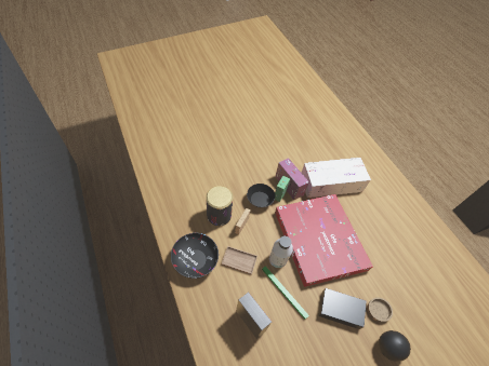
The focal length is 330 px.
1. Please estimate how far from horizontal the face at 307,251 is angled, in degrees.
around 0 degrees
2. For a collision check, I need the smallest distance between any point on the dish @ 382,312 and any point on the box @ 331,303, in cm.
around 1.1 centimetres
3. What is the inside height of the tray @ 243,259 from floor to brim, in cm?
around 0.8 centimetres
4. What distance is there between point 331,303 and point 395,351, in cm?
around 16.2 centimetres
